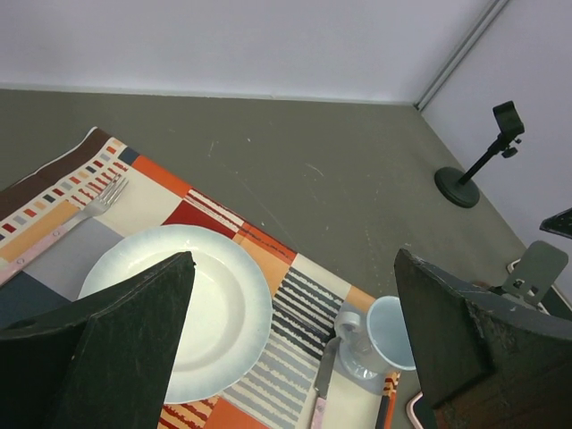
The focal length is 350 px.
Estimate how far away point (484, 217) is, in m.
0.776
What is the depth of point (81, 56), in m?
0.558
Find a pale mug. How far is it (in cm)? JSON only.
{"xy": [374, 348], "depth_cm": 38.2}
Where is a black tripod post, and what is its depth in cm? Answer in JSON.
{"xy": [456, 185], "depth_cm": 78.2}
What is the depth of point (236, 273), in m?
0.444
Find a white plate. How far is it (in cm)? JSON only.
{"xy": [225, 334], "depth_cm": 40.8}
